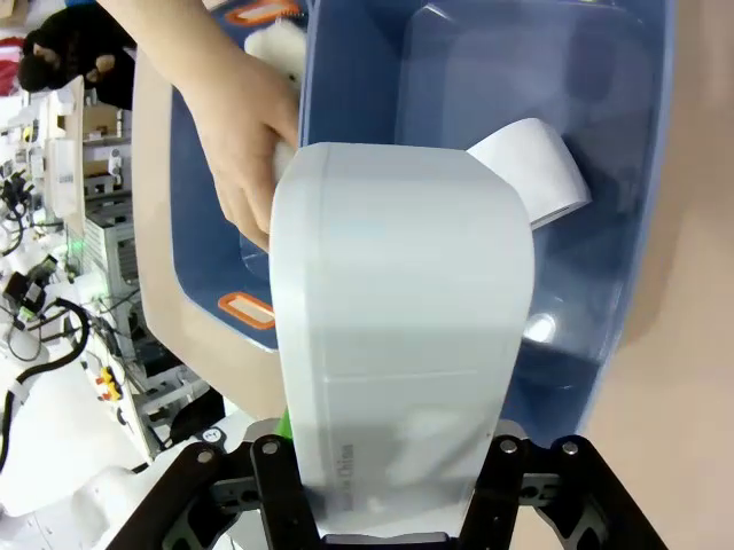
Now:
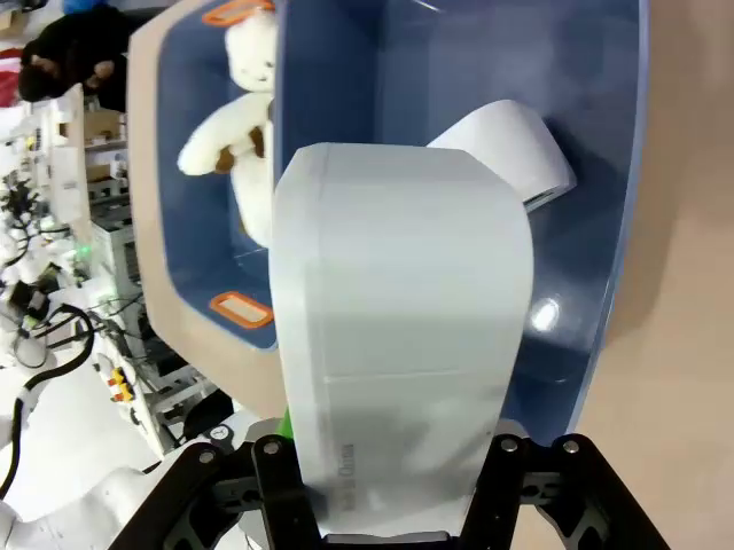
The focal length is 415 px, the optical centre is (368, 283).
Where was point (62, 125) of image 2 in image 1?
[61, 117]
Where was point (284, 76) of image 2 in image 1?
[312, 79]
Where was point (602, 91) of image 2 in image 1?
[618, 113]
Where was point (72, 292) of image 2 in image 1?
[64, 287]
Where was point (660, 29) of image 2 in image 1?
[674, 56]
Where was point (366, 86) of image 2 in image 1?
[388, 95]
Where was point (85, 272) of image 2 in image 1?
[76, 268]
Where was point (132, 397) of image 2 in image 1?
[120, 396]
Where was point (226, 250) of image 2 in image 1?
[234, 250]
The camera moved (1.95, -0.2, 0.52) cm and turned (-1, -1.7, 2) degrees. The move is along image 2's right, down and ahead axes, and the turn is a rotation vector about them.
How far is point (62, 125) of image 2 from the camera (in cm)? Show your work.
Same point in image 1: (61, 117)
Lens distortion: too large to triangulate
Depth by eye ≈ 122.6 cm
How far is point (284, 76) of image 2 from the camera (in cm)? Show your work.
Same point in image 1: (312, 79)
Lens distortion: too large to triangulate
Depth by eye ≈ 22.5 cm
